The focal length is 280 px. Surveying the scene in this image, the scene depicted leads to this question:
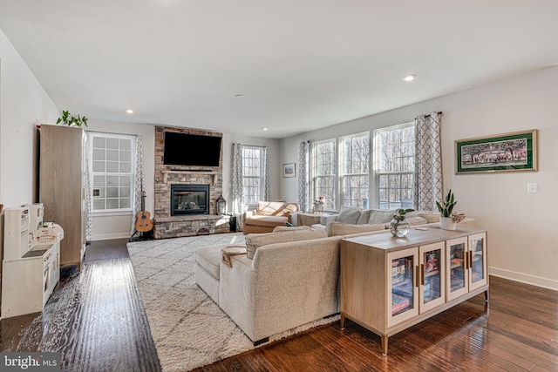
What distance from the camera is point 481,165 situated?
383cm

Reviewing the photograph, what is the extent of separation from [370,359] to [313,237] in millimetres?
966

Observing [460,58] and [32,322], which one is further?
[460,58]

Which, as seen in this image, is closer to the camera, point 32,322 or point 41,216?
point 32,322

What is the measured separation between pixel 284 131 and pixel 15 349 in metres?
5.99

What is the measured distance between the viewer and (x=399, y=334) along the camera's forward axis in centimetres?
227

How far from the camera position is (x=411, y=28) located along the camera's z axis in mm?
2398

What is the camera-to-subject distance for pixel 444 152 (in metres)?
4.27

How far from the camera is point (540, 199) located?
10.9 ft

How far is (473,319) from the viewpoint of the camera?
2.50 meters

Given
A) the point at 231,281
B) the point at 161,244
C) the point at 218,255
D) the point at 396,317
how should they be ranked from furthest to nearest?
the point at 161,244 → the point at 218,255 → the point at 231,281 → the point at 396,317

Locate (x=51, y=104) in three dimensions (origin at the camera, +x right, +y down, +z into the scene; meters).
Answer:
(-3.69, -1.33, 4.49)

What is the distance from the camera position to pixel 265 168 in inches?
311

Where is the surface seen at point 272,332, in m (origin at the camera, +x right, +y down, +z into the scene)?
(-0.05, 1.14, 2.15)

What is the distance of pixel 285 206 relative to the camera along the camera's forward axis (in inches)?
267

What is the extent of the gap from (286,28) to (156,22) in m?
1.09

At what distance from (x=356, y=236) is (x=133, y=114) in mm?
4909

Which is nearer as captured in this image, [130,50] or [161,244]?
[130,50]

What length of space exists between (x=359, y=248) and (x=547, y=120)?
304 cm

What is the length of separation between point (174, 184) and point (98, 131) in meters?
1.92

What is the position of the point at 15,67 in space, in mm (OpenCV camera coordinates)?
(-2691, -1210, 2822)

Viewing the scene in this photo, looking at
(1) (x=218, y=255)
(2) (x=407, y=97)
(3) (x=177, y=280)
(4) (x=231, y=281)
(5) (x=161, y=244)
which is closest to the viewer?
(4) (x=231, y=281)

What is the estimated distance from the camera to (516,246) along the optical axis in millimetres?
3525
